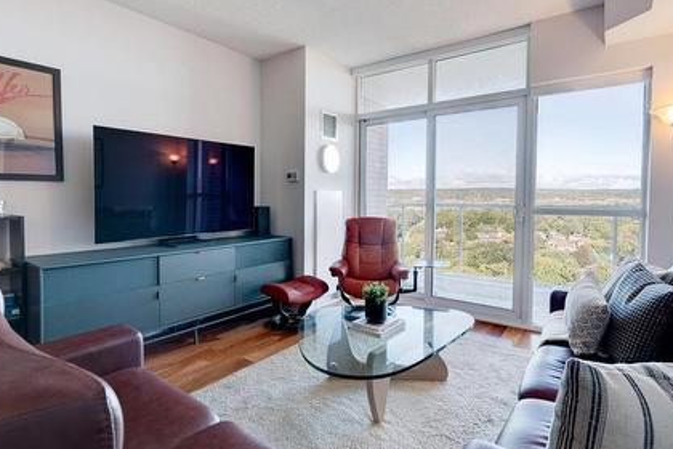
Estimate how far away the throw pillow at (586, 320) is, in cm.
157.9
